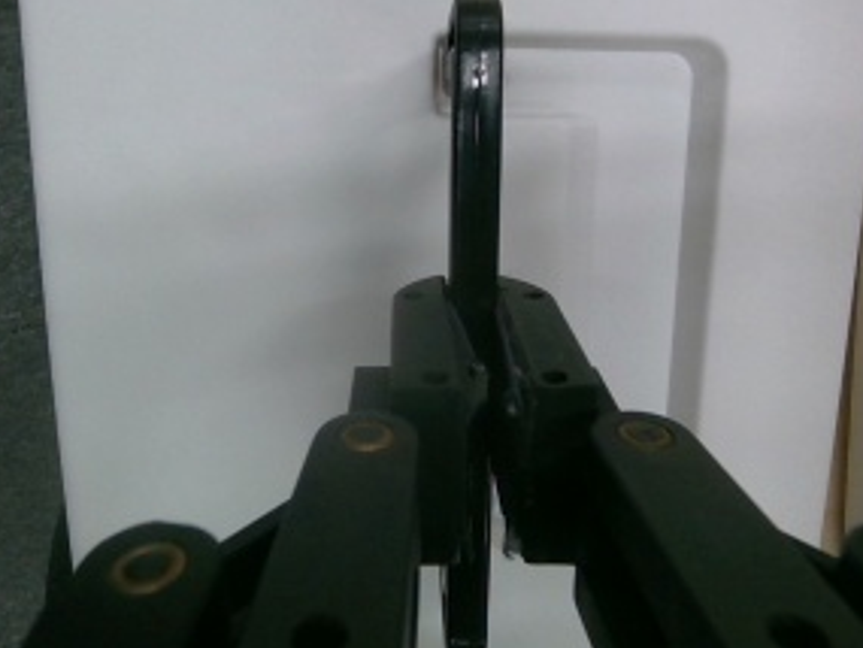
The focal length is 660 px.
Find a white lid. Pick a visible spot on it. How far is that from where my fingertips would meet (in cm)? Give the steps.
Where the fingertips would meet: at (465, 328), depth ≈ 11.2 cm
White lid: at (222, 155), depth ≈ 17.0 cm
Forward = object depth − fingertip depth = 17.0 − 11.2 = 5.8 cm
Right of the fingertips ≈ -5.7 cm
Down from the fingertips ≈ -4.1 cm
Distance = √(forward² + right² + down²) = √(5.8² + (-5.7)² + (-4.1)²) = 9.1 cm
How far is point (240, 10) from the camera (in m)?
0.162
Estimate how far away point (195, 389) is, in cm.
18.2
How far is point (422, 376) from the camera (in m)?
0.082
